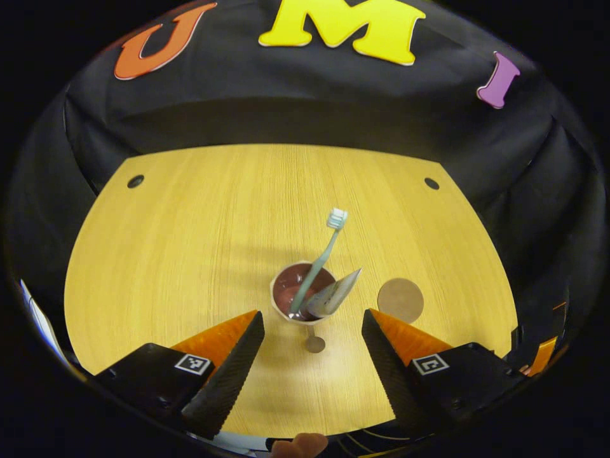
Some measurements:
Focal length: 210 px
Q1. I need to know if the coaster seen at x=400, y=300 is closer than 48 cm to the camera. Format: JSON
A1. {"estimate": true}

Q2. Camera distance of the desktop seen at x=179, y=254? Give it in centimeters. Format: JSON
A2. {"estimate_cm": 30.8}

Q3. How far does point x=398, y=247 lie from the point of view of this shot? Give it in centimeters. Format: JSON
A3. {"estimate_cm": 35.9}

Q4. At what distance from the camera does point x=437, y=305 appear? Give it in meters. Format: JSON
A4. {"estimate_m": 0.287}

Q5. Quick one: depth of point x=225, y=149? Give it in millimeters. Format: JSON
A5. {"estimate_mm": 503}

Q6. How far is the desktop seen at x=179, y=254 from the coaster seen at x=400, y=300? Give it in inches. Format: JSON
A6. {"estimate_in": 15.4}

